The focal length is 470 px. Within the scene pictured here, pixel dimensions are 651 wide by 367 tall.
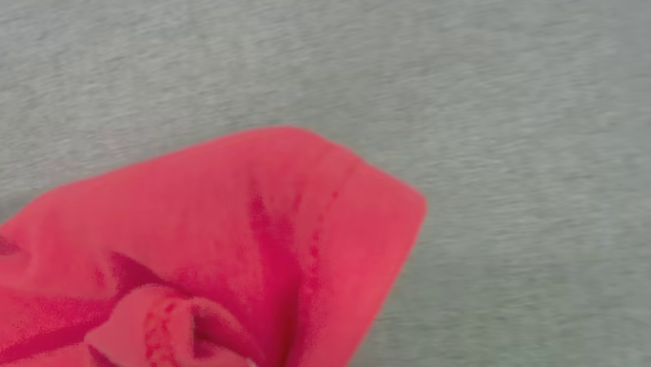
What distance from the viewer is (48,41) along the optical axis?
0.18 metres

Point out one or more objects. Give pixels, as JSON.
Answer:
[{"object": "red garment", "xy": [231, 265]}]

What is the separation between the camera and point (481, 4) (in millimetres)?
178

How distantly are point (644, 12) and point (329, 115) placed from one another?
109mm

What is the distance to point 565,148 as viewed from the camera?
0.17 m

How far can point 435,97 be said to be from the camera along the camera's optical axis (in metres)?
0.17

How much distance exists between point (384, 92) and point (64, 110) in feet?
0.39

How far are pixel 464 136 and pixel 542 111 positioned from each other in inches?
1.03

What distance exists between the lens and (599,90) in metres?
0.17

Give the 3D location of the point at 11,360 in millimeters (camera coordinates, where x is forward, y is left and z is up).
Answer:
(135, 101, -57)

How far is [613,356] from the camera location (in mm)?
153

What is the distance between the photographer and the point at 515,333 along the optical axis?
155 millimetres

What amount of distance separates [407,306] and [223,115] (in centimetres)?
9.2

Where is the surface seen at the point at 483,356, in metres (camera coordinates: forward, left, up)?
(0.153, -0.049, -0.055)

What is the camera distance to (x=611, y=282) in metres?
0.16
